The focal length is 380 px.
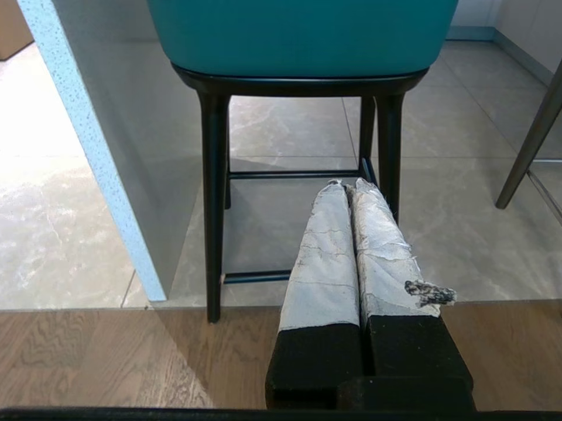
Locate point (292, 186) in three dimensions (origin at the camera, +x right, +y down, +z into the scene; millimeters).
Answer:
(38, -73, 1177)

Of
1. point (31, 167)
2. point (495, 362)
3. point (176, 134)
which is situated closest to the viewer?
point (495, 362)

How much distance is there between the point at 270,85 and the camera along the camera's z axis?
485 millimetres

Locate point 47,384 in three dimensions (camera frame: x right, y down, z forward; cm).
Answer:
(-44.2, 33.1, 75.1)

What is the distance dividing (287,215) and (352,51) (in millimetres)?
666

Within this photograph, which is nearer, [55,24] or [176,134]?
[55,24]

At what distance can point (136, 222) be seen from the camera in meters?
0.714

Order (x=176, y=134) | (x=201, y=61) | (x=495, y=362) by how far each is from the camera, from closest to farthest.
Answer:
(x=201, y=61) → (x=495, y=362) → (x=176, y=134)

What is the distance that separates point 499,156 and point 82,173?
1.394m

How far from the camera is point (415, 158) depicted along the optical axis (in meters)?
1.280

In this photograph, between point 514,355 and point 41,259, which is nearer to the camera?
point 514,355

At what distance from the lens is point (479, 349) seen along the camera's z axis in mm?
761

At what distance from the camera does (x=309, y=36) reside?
1.411ft

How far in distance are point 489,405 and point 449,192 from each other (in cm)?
63.6

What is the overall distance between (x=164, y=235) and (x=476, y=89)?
5.074 ft

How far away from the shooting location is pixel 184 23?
0.434 meters

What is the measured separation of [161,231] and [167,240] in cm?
4.0

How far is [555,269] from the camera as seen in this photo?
2.968ft

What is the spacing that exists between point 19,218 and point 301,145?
2.841 ft

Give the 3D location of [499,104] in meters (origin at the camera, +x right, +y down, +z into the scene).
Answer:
(0.943, -0.458, 1.564)

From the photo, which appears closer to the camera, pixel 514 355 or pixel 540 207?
pixel 514 355

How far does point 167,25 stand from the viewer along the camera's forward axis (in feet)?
1.465

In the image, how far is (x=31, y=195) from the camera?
116.6cm
